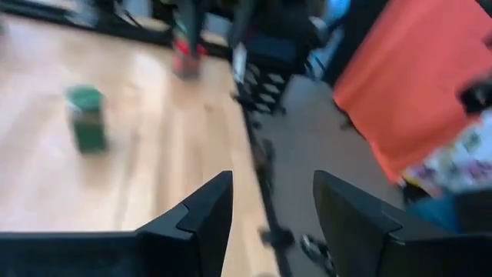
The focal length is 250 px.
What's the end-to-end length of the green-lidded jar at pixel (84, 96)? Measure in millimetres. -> 106 mm
